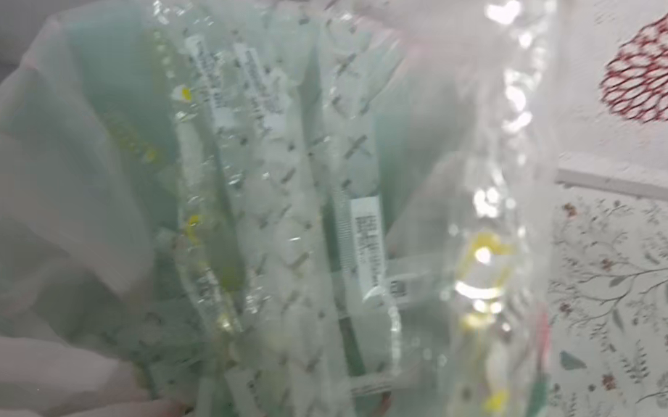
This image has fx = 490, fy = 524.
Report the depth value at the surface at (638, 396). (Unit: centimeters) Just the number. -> 44.8
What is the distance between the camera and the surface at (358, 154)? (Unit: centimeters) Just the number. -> 23.2
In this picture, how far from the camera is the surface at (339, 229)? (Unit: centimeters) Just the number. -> 22.8
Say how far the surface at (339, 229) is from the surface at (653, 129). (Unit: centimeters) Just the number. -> 49.4
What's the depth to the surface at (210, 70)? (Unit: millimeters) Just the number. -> 215
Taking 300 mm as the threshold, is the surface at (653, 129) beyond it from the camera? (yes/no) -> Yes.
